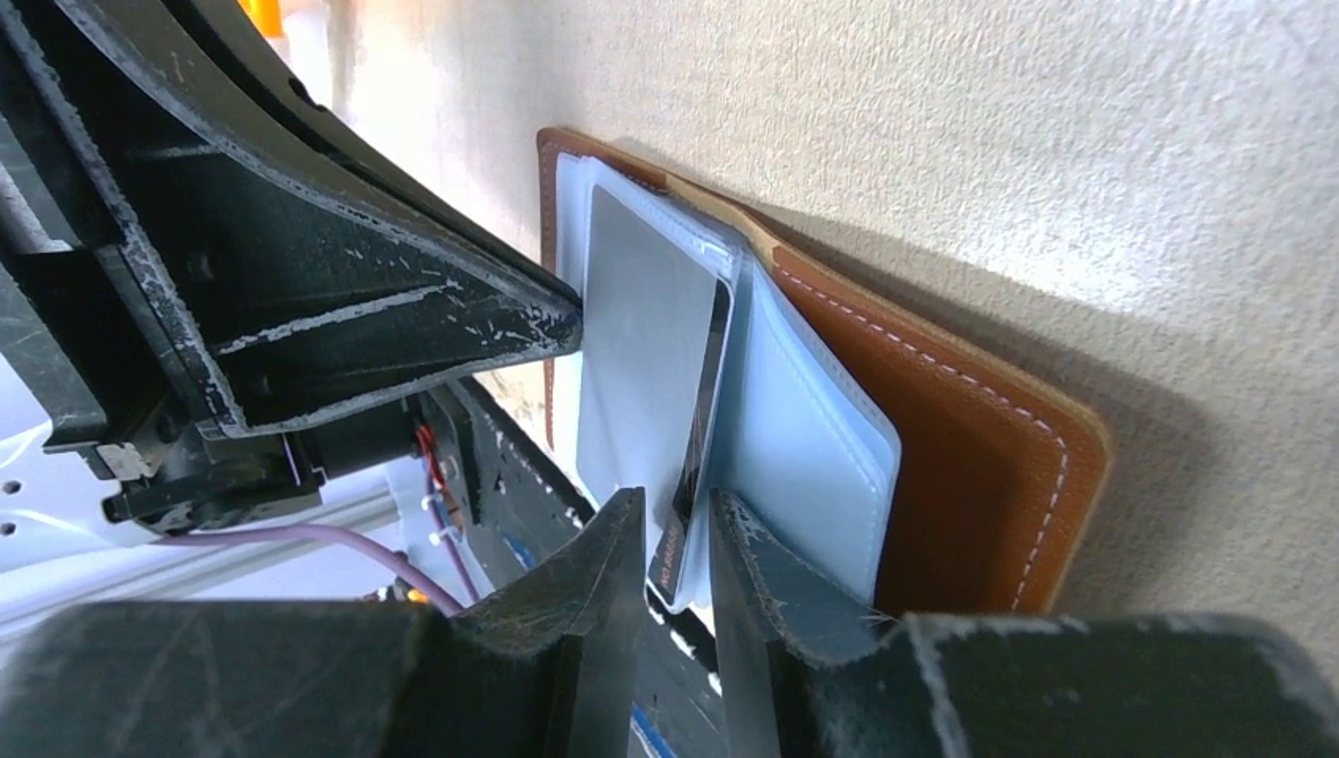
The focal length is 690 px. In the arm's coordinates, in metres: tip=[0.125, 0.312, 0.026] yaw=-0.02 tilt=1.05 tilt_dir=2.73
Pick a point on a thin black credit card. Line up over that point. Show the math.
Thin black credit card: at (703, 411)
Going straight down, the gripper lands at: (679, 507)
Offset right in the picture ≈ 0.005 m
Offset up in the picture ≈ 0.026 m
Picture right, in the arm's axes = (cos(yaw), sin(yaw)) = (cos(-0.02), sin(-0.02)) = (1.000, -0.020)
Picture up, in the arm's axes = (-sin(yaw), cos(yaw)) = (0.020, 1.000)
Move = offset right · picture right + offset up · picture up = 0.005 · (1.000, -0.020) + 0.026 · (0.020, 1.000) = (0.006, 0.026) m
Goal = tip + move = (0.125, 0.312) + (0.006, 0.026) = (0.131, 0.338) m
Distance to move = √(0.006² + 0.026²) = 0.027 m
Lined up before the move (within 0.02 m)? 0.027 ≥ 0.02, so no
